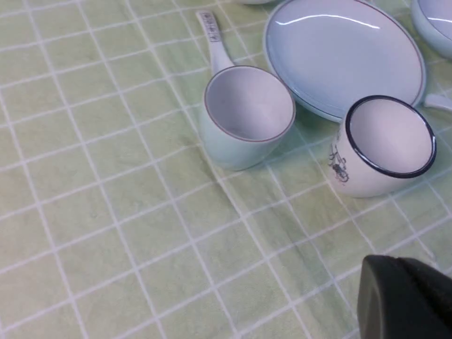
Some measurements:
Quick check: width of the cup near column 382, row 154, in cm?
7.2 cm
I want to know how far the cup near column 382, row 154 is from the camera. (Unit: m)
0.384 m
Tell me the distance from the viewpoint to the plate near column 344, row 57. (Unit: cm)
46.7 cm
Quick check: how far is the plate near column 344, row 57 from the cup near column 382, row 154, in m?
0.139 m
